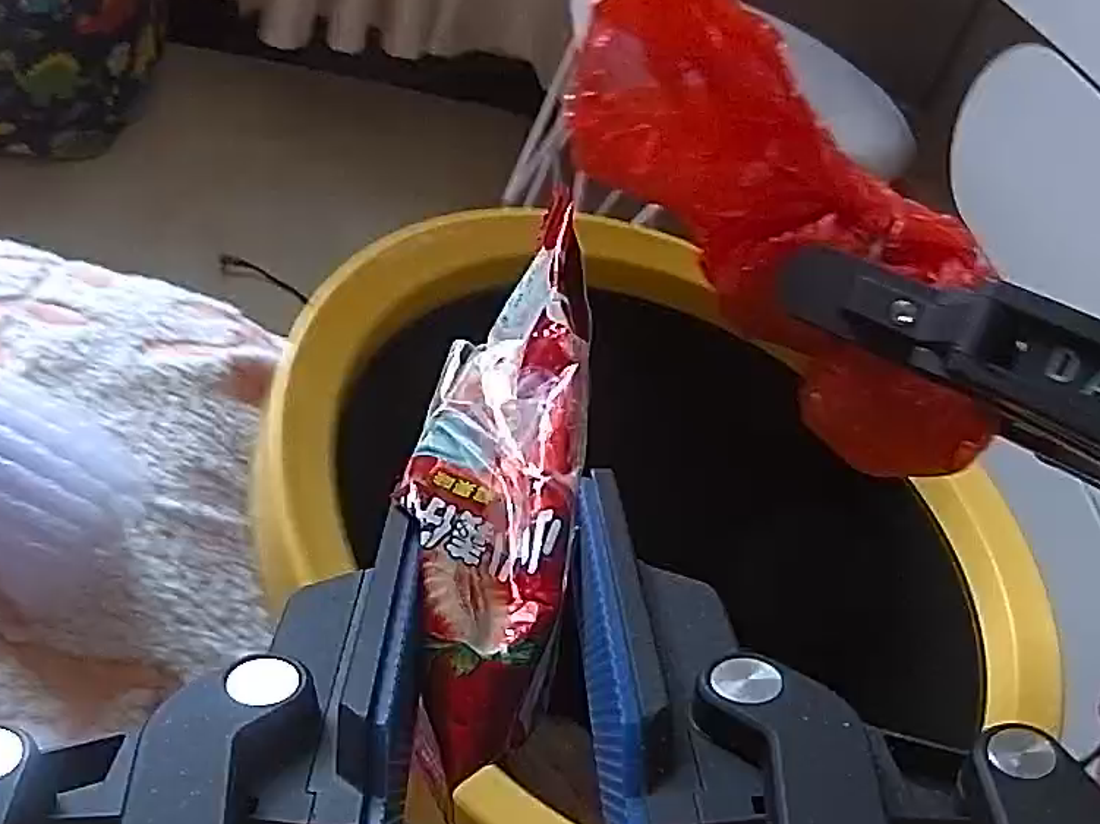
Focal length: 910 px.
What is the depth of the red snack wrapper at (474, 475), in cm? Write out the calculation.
Real size ≈ 2.1 cm
Opposite edges: (406, 467), (574, 487)
Size in the image = √((574 - 406)² + (487 - 467)²) = 169 px
Distance = focal length × real size / size in the image = 910 × 2.1 / 169 = 11.3 cm
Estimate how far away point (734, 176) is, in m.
0.21
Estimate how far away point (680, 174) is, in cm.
21.6
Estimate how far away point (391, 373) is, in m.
0.28
